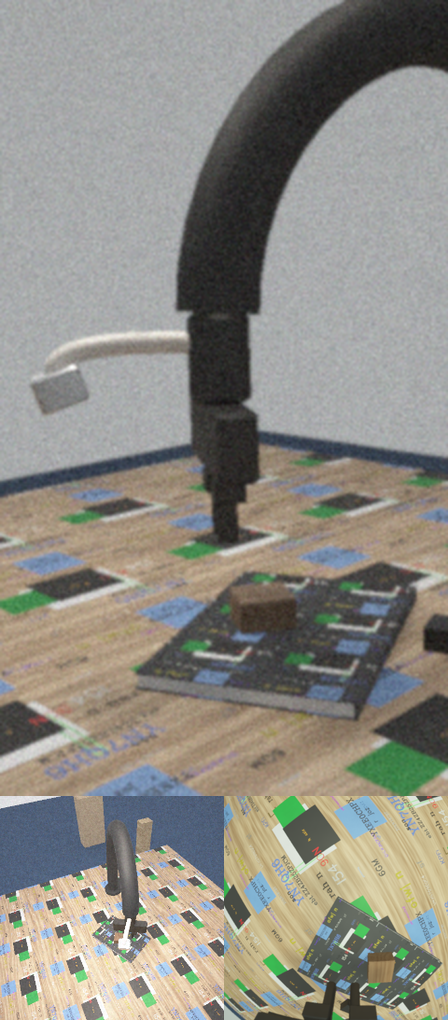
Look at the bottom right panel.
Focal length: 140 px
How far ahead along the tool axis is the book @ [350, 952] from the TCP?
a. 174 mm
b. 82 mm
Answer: b.
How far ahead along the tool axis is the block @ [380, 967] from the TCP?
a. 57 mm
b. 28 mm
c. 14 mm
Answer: a.
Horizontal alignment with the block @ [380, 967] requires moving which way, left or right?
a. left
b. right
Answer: b.
